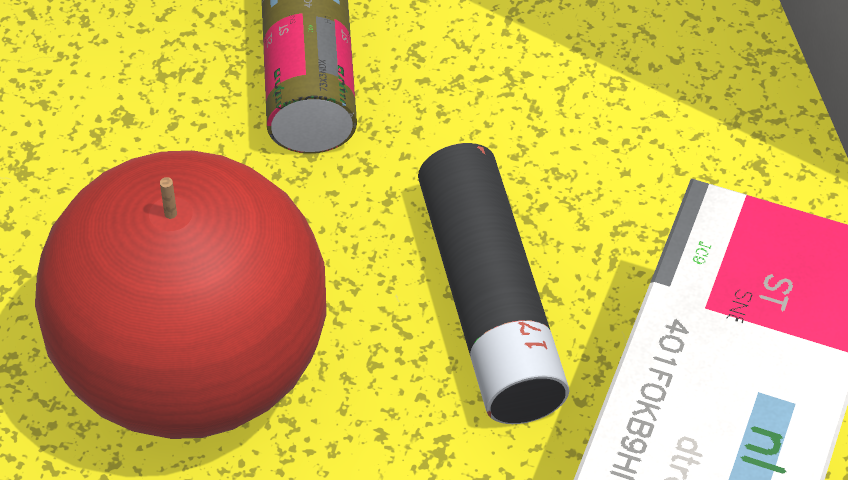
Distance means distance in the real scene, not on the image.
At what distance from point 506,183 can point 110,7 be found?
0.112 m

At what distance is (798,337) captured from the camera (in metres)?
0.432

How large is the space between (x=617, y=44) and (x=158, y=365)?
0.163m

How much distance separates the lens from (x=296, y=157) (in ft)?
1.666

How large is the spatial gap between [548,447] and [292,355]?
0.063m

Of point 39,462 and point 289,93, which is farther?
point 289,93

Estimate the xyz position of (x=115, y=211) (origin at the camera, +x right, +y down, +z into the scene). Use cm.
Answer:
(-6.2, -0.6, 43.0)

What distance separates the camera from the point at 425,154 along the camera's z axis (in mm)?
509

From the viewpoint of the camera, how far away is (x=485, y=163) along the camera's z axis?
0.486 meters

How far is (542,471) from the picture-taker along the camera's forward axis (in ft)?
1.501

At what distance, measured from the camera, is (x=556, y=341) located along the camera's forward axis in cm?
47.7

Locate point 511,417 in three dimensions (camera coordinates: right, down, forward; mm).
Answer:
(19, 38, 461)

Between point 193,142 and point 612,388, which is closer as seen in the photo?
point 612,388

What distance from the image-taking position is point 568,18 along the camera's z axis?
535 mm

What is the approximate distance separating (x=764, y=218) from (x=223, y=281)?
115mm

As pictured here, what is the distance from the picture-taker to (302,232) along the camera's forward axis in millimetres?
441

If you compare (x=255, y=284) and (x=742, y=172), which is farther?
(x=742, y=172)
